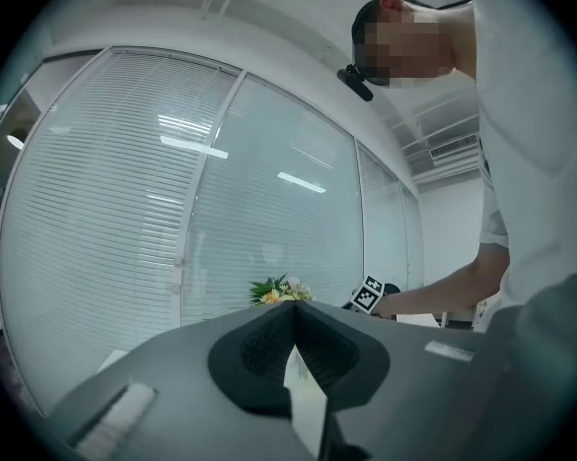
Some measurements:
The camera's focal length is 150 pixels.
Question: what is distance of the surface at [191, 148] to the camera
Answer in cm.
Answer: It's 51.8 centimetres away.

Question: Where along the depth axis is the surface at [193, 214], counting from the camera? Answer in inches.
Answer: Roughly 20.3 inches from the viewpoint.

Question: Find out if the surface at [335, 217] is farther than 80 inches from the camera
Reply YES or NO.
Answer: NO

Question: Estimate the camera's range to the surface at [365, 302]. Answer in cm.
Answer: About 35.3 centimetres from the camera.

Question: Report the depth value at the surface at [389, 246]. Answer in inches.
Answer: Roughly 48.4 inches.

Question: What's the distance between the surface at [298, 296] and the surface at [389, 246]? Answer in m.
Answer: ~1.180 metres

